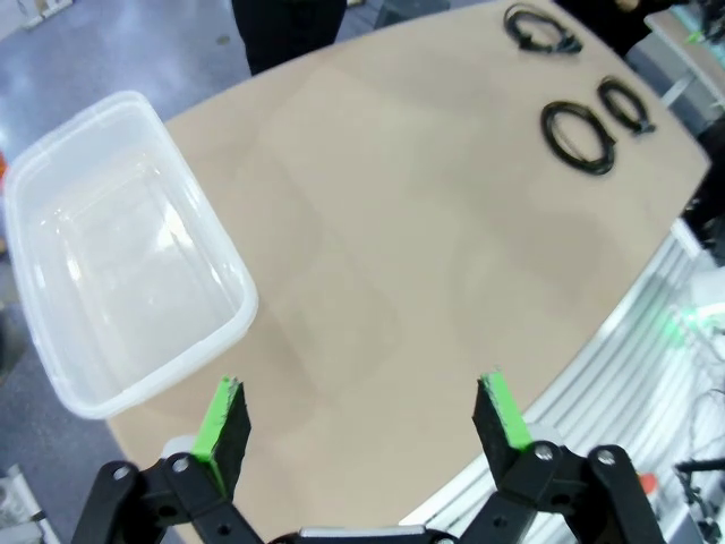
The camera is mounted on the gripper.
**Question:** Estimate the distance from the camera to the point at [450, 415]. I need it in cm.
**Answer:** roughly 43.6 cm

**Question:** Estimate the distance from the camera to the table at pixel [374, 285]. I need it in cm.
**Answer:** roughly 47.7 cm

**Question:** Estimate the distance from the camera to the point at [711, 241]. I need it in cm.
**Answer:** roughly 171.1 cm

